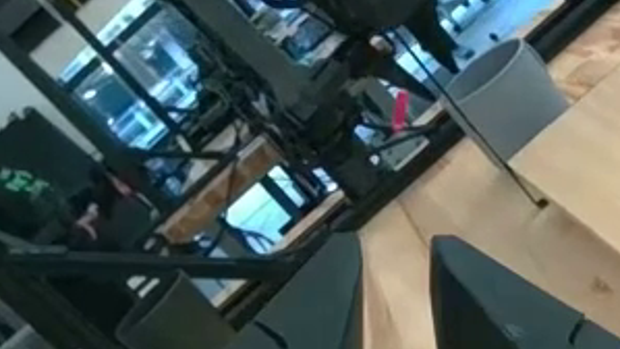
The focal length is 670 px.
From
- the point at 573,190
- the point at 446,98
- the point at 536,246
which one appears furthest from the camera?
the point at 446,98

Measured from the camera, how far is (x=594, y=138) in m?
0.43

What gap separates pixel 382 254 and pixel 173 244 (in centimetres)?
123.2

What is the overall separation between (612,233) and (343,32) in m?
0.29

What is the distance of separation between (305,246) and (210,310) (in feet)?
0.69

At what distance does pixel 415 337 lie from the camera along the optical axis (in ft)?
1.64

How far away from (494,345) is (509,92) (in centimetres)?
49.4

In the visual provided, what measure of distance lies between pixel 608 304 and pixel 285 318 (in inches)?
13.89

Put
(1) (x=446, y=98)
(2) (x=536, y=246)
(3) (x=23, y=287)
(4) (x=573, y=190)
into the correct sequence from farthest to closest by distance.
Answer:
1. (3) (x=23, y=287)
2. (1) (x=446, y=98)
3. (2) (x=536, y=246)
4. (4) (x=573, y=190)

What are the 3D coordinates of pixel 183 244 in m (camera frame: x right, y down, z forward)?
(-0.328, 0.180, 1.802)

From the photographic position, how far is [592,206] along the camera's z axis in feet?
1.23

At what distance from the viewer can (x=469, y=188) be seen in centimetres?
63.4

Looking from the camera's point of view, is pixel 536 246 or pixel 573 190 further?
pixel 536 246

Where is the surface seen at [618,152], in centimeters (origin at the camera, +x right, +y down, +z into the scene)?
(18.5, -1.3, 39.4)

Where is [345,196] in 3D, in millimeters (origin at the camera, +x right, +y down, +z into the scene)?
(45, 26, 833)

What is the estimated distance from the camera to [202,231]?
183.4 centimetres

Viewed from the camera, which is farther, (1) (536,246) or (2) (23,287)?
(2) (23,287)

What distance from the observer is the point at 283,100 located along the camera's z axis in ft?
2.26

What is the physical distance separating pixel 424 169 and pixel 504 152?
0.20m

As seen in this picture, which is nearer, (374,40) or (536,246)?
(536,246)

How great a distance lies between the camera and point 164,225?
73.61 inches

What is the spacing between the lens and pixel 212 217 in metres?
1.82

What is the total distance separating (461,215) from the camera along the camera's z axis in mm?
602
